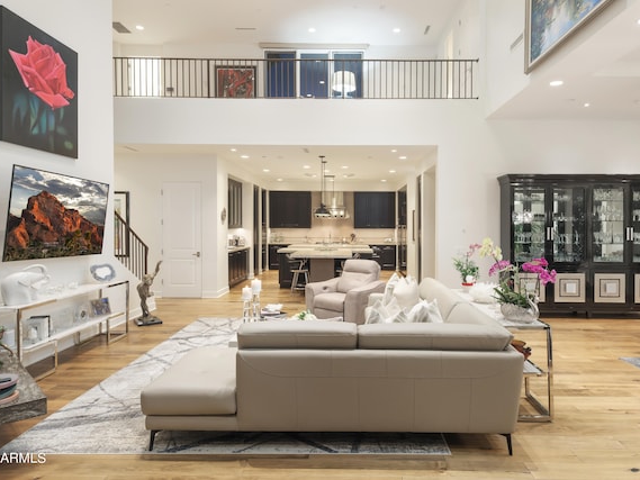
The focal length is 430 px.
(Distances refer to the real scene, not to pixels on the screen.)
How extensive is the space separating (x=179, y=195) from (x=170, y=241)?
3.03 feet

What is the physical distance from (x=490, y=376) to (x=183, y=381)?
1885 millimetres

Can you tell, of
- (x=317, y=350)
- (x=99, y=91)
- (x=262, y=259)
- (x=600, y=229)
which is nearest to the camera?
(x=317, y=350)

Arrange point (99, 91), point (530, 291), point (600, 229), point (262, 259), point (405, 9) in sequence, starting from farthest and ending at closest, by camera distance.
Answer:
point (262, 259) → point (405, 9) → point (600, 229) → point (99, 91) → point (530, 291)

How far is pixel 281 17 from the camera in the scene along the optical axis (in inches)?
336

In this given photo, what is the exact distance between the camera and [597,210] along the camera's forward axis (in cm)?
671

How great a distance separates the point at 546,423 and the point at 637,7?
3.27 m

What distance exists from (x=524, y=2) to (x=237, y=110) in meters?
4.43

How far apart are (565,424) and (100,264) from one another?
16.9 ft

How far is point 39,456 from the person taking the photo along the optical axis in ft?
8.70

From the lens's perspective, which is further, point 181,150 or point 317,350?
point 181,150

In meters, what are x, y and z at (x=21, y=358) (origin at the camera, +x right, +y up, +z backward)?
(-2.70, -1.07, -3.93)

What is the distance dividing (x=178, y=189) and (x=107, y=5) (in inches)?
137

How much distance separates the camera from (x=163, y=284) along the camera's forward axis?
8.48 metres

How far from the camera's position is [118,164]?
843 centimetres

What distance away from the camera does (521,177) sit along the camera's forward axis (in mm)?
6581

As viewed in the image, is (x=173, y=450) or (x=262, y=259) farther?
(x=262, y=259)

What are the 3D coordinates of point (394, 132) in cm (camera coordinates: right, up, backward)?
(124, 181, -717)

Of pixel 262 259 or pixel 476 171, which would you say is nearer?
pixel 476 171

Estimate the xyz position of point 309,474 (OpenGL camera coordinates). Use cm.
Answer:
(-6, -133, -242)

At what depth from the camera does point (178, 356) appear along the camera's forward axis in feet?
15.4

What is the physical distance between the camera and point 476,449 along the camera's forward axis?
2.69 metres

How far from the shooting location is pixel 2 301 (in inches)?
156
